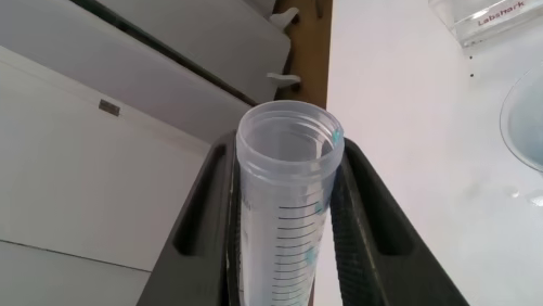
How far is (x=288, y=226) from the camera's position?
110mm

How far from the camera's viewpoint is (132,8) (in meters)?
1.32

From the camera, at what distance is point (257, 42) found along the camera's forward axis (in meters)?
1.72

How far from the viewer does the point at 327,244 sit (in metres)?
0.39

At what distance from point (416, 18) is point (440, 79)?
0.10 meters

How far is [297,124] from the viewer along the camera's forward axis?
115 mm

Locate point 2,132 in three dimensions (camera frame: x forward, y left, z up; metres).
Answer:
(0.653, 0.531, 0.040)

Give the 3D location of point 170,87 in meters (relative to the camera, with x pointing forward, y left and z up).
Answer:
(1.028, 0.301, 0.195)

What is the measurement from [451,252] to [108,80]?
92.6cm

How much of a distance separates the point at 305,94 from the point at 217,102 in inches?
27.07

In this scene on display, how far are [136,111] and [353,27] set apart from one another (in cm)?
50.5

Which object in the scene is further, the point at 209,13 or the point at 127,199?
the point at 209,13

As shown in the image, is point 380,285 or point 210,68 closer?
point 380,285

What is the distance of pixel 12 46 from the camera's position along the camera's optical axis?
80.7 cm

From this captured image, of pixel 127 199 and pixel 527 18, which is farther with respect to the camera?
pixel 127 199

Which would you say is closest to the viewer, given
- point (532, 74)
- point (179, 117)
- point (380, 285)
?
point (380, 285)

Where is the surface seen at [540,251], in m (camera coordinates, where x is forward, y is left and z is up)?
(0.264, -0.194, -0.071)

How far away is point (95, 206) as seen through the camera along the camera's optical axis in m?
0.82

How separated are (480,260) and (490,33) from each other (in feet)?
0.71

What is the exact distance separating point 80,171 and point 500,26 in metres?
0.78

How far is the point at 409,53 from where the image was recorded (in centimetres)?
42.0

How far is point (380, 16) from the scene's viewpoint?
1.577 ft

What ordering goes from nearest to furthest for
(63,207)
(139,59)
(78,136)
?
1. (78,136)
2. (63,207)
3. (139,59)
